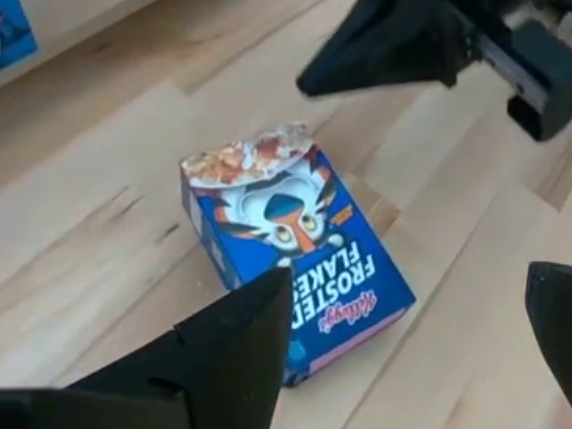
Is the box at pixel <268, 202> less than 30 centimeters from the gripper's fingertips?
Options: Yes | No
Yes

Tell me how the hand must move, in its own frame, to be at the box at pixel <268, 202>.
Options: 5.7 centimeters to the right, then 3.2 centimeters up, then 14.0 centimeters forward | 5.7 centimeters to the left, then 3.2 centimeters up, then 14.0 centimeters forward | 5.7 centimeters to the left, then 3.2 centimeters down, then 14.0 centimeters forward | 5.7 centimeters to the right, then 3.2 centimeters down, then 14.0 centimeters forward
5.7 centimeters to the left, then 3.2 centimeters down, then 14.0 centimeters forward

